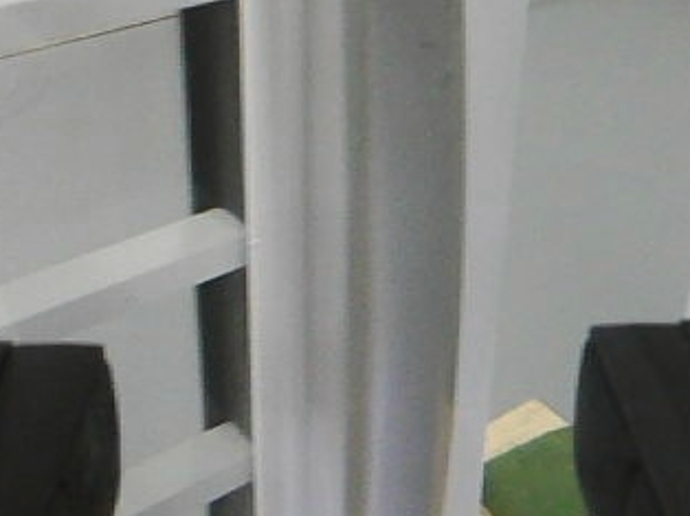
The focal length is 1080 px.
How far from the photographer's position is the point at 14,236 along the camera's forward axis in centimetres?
22.8

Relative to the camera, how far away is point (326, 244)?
27.1cm

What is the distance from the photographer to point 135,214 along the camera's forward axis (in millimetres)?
237

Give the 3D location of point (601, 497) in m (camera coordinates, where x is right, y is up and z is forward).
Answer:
(0.024, -0.022, 0.105)

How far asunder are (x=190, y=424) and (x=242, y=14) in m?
0.101

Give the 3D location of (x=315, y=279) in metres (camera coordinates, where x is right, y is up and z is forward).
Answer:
(-0.007, -0.005, 0.276)

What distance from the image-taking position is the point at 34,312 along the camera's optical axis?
236 mm

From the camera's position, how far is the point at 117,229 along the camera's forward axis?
0.237m

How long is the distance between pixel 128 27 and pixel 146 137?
2.4 centimetres

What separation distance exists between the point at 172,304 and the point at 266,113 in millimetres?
48

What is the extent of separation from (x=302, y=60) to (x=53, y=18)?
57mm

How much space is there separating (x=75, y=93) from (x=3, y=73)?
0.049ft

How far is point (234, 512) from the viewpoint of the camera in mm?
291

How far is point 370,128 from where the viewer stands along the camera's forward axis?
21.0 cm

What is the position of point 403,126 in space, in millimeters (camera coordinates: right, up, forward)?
(12, 25, 209)

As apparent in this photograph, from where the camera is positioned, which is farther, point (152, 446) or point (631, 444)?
point (152, 446)

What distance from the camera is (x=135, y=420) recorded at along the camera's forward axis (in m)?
0.273

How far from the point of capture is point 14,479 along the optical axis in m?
0.092

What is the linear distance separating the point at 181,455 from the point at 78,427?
180mm
